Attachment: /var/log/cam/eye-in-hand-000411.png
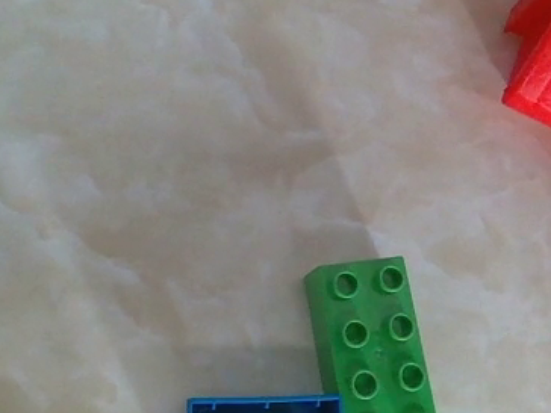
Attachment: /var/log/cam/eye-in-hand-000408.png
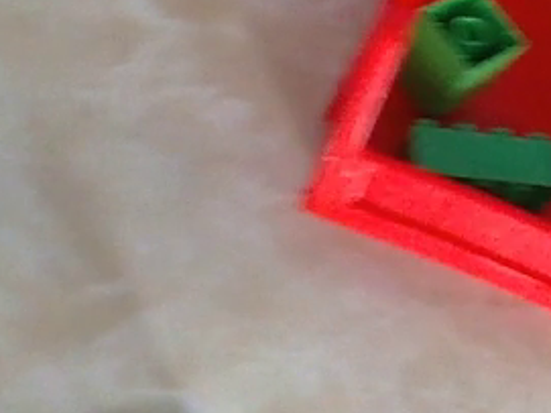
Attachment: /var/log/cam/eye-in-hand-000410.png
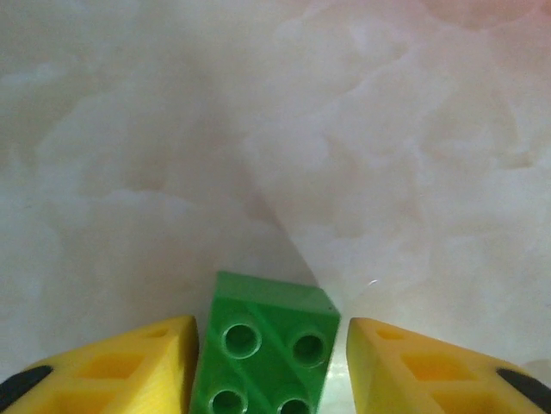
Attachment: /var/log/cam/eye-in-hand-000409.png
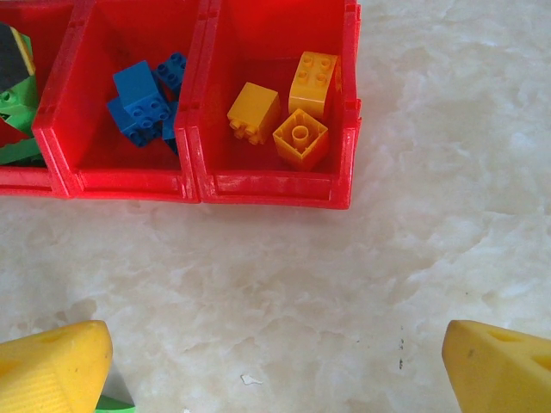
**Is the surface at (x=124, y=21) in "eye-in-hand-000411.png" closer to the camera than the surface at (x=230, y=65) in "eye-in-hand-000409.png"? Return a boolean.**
True

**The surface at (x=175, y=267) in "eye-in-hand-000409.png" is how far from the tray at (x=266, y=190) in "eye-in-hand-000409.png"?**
0.108 metres

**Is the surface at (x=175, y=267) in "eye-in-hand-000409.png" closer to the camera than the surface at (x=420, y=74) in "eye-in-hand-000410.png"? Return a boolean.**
False

